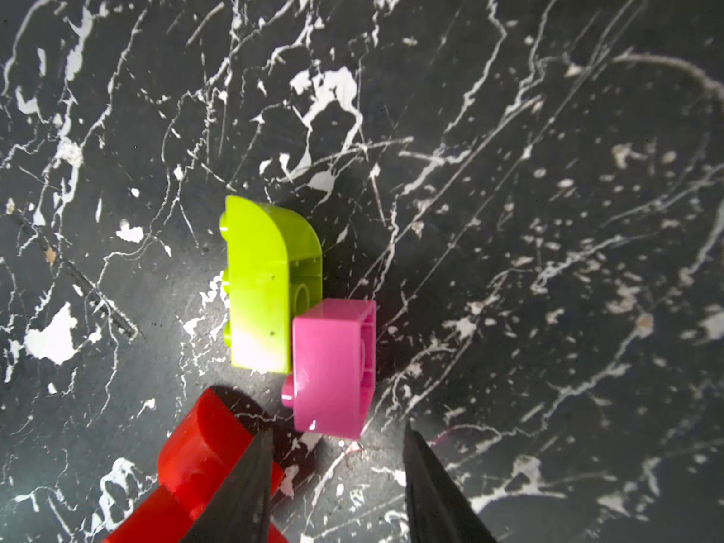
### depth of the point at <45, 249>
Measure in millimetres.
139 mm

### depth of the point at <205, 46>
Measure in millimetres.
116 mm

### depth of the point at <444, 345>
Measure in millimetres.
110 mm

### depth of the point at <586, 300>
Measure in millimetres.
101 mm

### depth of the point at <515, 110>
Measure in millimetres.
100 mm

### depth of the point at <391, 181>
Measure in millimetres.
108 mm

